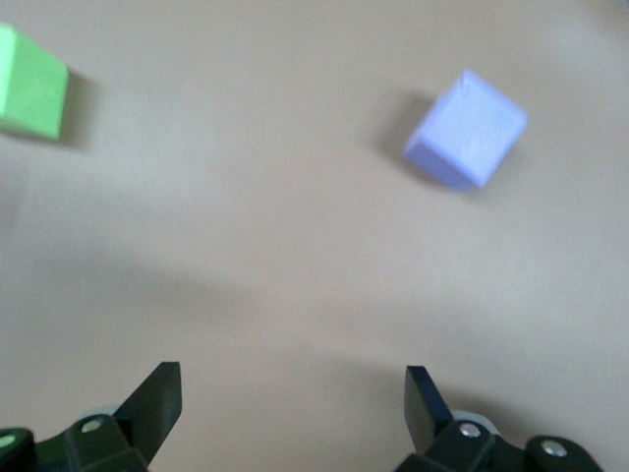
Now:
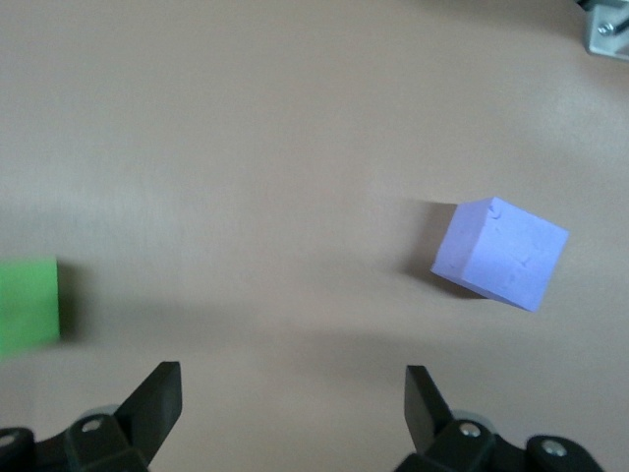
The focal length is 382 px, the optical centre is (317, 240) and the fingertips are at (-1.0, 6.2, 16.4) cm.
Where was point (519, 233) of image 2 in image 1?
[483, 107]
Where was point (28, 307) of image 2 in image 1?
[34, 88]
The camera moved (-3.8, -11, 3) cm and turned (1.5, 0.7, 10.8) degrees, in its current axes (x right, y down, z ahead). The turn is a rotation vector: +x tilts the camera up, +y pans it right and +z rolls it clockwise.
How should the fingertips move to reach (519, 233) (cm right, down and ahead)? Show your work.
Same point in image 1: (483, 107)
Lens distortion: small
With the camera's turn undone = (483, 107) rotated by (-1.5, -0.7, -10.8) degrees = (449, 91)
Shift in y = 91 - 233 = -142 px
Pixels from centre = 91 - 240 = -149 px
Depth = (focal length * move down - pixels from centre * move ahead) / shift = (382 * (-11) - (-149) * 3) / (-142) = (-4202 - (-447)) / (-142) = -3755 / (-142) = 26.4 cm
Right of the camera = (x - centre x) * depth / focal length = (519 - 317) * 26.4 / 382 = 14.0 cm
Down from the camera = (y - centre y) * depth / focal length = (233 - 240) * 26.4 / 382 = -0.5 cm
Offset = (right, down, depth) - fingertips = (14.0, -0.5, 26.4) - (-1.0, 6.2, 16.4) = (15.0, -6.7, 10.0) cm
Would the fingertips close on that exact spot? no
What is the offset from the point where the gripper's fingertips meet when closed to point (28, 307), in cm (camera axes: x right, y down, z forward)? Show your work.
Same point in image 1: (34, 88)
Lens distortion: small
With the camera's turn undone = (34, 88) rotated by (-1.5, -0.7, -10.8) degrees = (6, 154)
Shift in y = 154 - 307 = -153 px
Pixels from centre = 154 - 240 = -86 px
Depth = (focal length * move down - pixels from centre * move ahead) / shift = (382 * (-11) - (-86) * 3) / (-153) = (-4202 - (-258)) / (-153) = -3944 / (-153) = 25.8 cm
Right of the camera: about -19.8 cm
Down from the camera: about 4.6 cm
Offset = (right, down, depth) - fingertips = (-19.8, 4.6, 25.8) - (-1.0, 6.2, 16.4) = (-18.8, -1.6, 9.4) cm
Would the fingertips close on that exact spot? no
